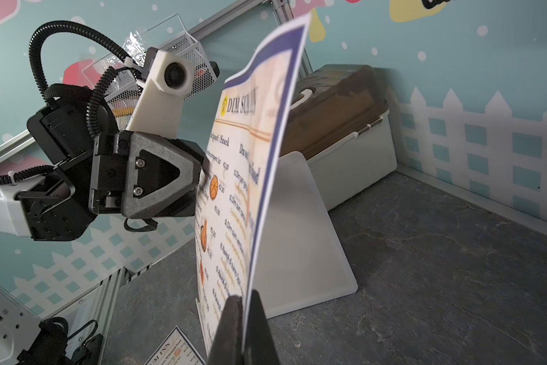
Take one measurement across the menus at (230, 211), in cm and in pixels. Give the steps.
Physical size: about 14.7 cm
Edges: (204, 340), (268, 35)
Size in the image = sqrt((268 - 204)^2 + (340 - 35)^2) = 312 px
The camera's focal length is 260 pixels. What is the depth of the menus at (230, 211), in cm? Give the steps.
Distance = focal length * physical size / size in the image = 260 * 14.7 / 312 = 12.2 cm
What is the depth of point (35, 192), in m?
0.304
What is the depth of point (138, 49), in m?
0.555
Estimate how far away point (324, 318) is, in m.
0.376
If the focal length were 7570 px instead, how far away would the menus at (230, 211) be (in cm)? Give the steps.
Distance = focal length * physical size / size in the image = 7570 * 14.7 / 312 = 356.7 cm
